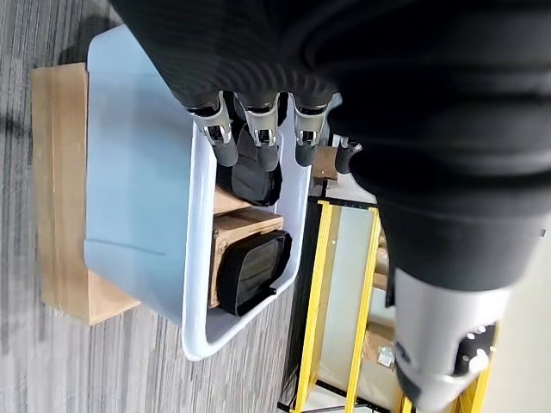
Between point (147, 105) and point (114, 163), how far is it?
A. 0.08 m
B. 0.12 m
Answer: A.
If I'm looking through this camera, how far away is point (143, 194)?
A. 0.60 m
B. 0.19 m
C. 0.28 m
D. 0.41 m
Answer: C.
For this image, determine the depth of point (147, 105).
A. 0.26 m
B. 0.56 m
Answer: A.
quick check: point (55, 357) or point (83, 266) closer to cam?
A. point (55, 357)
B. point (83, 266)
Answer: B.
